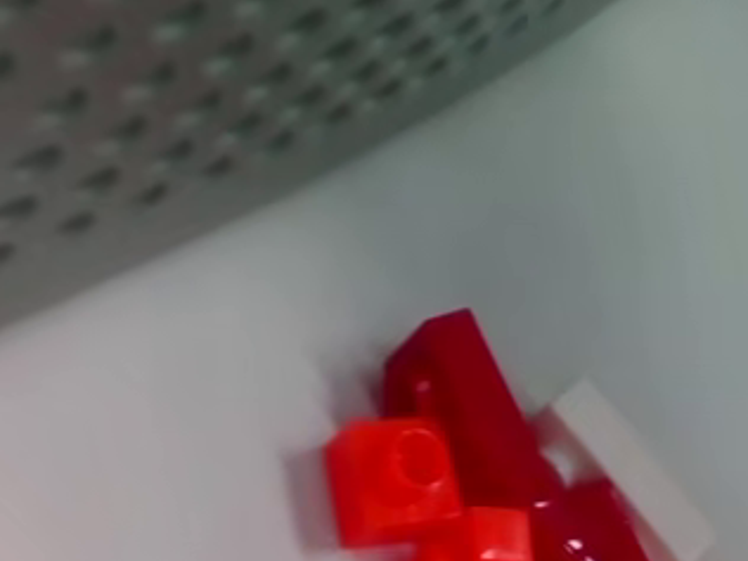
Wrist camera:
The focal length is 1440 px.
Side to side, the width of the small red studded block at column 391, row 474 is about 17 millimetres.
In camera coordinates, the small red studded block at column 391, row 474 has a depth of 201 millimetres.
